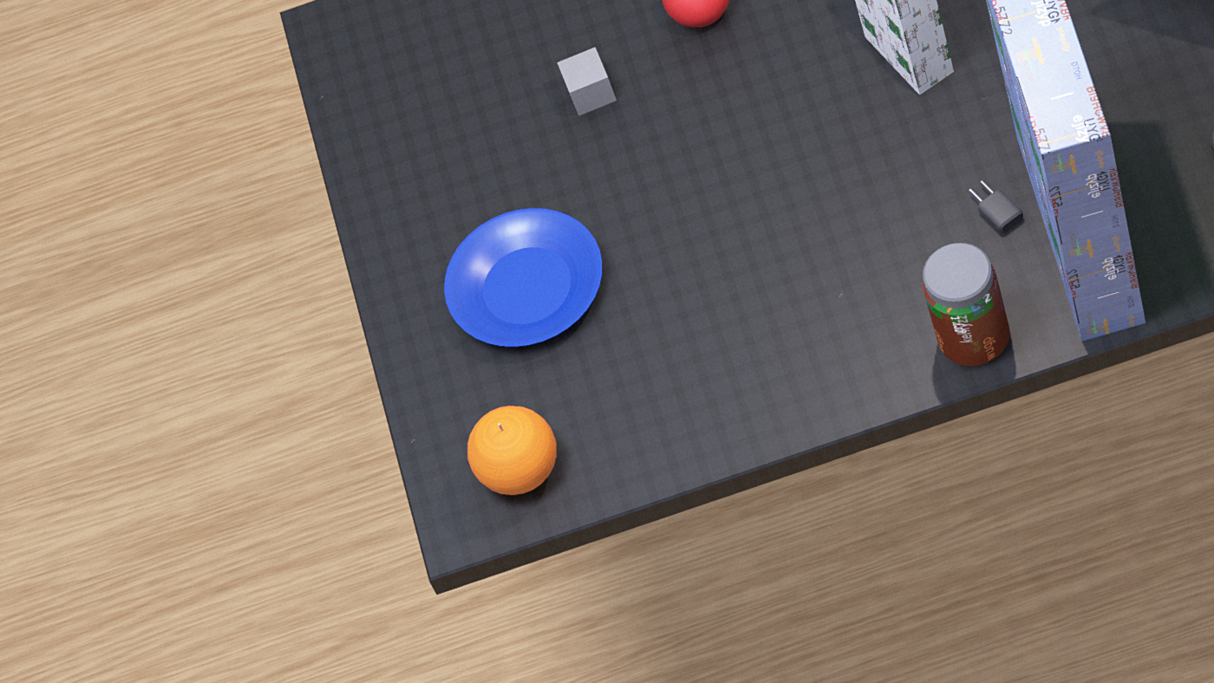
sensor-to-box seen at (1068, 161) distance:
9.8 ft
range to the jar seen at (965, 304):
10.3 ft
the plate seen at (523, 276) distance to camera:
11.0 ft
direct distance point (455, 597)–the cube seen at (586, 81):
3.1 ft
